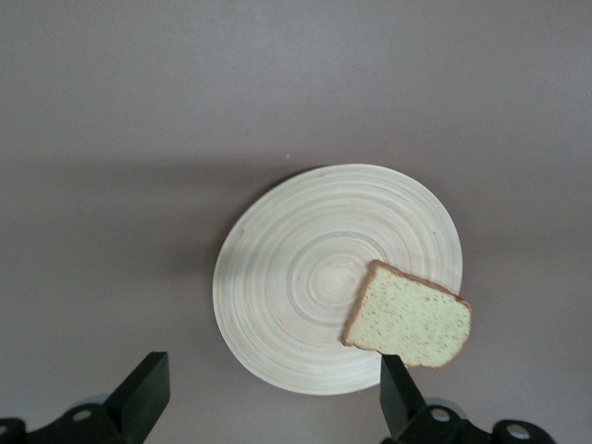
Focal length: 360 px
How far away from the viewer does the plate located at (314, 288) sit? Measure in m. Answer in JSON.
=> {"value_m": 0.444}
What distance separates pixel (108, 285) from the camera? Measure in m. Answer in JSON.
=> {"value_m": 0.410}
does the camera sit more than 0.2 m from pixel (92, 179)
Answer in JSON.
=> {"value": true}
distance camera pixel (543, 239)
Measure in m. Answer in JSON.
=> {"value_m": 0.488}
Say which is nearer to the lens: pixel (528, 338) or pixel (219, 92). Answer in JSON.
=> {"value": "pixel (219, 92)"}
